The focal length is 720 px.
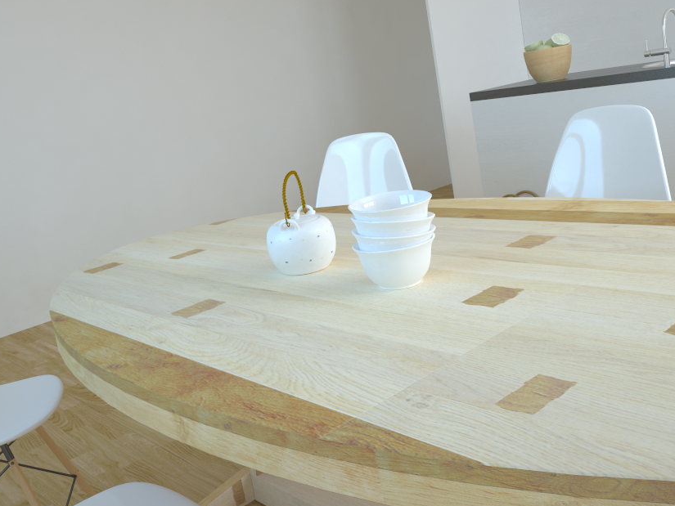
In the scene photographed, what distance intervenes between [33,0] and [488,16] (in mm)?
2875

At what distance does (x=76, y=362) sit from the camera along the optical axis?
1.30 m

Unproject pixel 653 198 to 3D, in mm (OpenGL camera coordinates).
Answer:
(883, 154, -2030)

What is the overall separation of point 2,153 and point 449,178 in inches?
155

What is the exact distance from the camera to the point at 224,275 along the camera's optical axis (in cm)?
163

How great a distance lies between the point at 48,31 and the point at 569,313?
401cm

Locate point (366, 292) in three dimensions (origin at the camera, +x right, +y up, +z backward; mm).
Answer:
(53, -70, -1321)

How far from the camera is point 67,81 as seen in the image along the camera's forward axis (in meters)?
4.30

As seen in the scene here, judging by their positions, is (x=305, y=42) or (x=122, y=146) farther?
(x=305, y=42)

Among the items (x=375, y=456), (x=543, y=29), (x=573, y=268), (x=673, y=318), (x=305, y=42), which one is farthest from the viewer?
(x=305, y=42)

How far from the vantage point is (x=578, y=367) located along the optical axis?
0.88 metres

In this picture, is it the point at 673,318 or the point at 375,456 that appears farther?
the point at 673,318

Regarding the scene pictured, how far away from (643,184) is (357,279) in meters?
1.08

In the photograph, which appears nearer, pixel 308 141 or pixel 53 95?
pixel 53 95

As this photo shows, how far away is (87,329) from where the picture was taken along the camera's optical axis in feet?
4.56

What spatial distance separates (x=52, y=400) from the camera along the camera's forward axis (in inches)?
70.1

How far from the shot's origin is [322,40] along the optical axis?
5579 millimetres

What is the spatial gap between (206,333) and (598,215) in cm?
89

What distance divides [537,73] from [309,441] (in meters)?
2.66

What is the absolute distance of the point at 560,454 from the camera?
2.32ft

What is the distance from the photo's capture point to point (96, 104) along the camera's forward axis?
4433 mm

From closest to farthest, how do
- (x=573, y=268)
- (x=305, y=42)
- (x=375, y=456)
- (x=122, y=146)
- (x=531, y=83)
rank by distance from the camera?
(x=375, y=456) < (x=573, y=268) < (x=531, y=83) < (x=122, y=146) < (x=305, y=42)

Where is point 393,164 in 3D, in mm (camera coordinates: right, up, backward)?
(204, 325, -2644)
